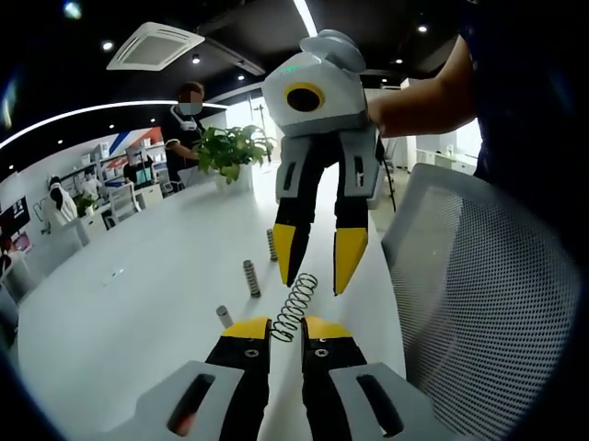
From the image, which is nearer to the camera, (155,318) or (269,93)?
(269,93)

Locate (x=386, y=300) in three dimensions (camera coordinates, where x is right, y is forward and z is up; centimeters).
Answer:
(12.6, 22.2, -9.5)

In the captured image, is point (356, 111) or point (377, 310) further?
point (377, 310)

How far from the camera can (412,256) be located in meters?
0.258

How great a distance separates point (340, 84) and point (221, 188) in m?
0.855

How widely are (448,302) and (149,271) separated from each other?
20.99 inches

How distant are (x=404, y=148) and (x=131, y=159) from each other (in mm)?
6490

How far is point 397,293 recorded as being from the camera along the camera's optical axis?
24.3 centimetres

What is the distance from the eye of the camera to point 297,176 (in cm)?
15.7

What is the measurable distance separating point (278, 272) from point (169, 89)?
16.894 feet

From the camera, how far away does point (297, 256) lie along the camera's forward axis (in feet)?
0.499

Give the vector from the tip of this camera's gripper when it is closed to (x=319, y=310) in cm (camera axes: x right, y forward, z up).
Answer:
(3.4, 11.2, -4.4)

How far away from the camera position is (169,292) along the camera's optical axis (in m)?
0.281

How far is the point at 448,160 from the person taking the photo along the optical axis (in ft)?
7.157

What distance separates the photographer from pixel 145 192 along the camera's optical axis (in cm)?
254.8

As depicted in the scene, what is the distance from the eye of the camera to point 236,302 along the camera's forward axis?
0.255m

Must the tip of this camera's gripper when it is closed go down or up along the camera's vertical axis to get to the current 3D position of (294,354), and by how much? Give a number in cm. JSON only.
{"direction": "down", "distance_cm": 7.4}

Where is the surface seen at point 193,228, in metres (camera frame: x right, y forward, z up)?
(-0.292, 0.544, 0.002)

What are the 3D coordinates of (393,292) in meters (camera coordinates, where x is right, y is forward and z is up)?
(0.142, 0.232, -0.088)

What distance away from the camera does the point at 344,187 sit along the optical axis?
0.448ft

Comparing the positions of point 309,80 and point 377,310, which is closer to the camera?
point 309,80

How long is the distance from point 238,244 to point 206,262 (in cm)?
8.3

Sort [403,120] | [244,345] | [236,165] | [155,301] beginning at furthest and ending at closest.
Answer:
1. [236,165]
2. [155,301]
3. [403,120]
4. [244,345]

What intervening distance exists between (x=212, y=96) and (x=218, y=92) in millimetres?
243

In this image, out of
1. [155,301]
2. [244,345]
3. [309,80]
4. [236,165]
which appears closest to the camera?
[244,345]

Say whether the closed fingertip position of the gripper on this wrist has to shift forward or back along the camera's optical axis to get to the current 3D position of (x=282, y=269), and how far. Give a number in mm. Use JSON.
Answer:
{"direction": "forward", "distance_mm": 36}

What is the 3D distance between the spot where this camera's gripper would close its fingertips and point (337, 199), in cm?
8.8
